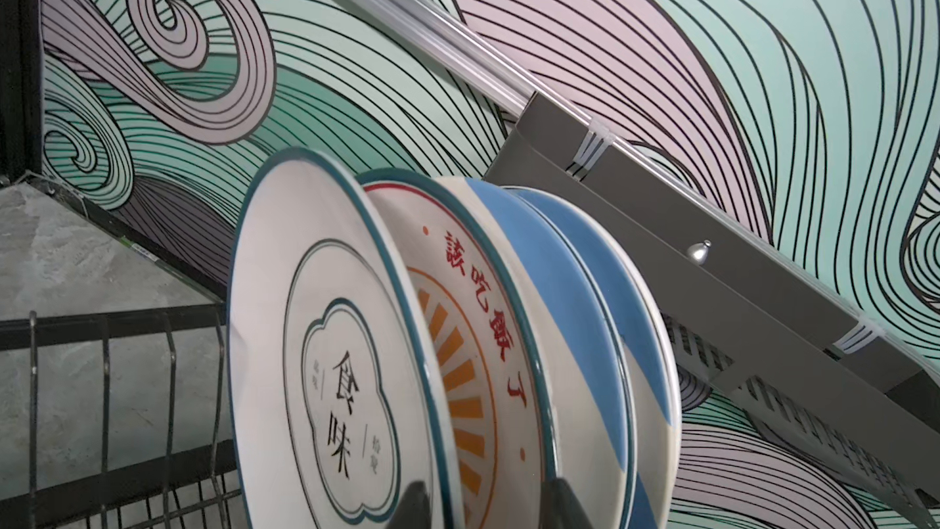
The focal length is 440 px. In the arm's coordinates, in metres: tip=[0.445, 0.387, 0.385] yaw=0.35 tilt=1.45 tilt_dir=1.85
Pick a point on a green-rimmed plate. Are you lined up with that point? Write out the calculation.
Green-rimmed plate: at (315, 340)
Spot straight below the gripper: (475, 507)
Offset right in the image: about -0.041 m
Offset up in the image: about 0.085 m
Image right, in the arm's axes = (cos(yaw), sin(yaw)) = (cos(0.35), sin(0.35)) = (0.939, 0.343)
Image up, in the arm's axes = (-sin(yaw), cos(yaw)) = (-0.343, 0.939)
Move = offset right * image right + offset up * image up = -0.041 * (0.939, 0.343) + 0.085 * (-0.343, 0.939) = (-0.068, 0.066) m
Target = tip + move = (0.445, 0.387) + (-0.068, 0.066) = (0.377, 0.453) m
Length of the move = sqrt((-0.068)^2 + 0.066^2) = 0.095 m
Lined up (within 0.02 m)? 0.095 >= 0.02, so no
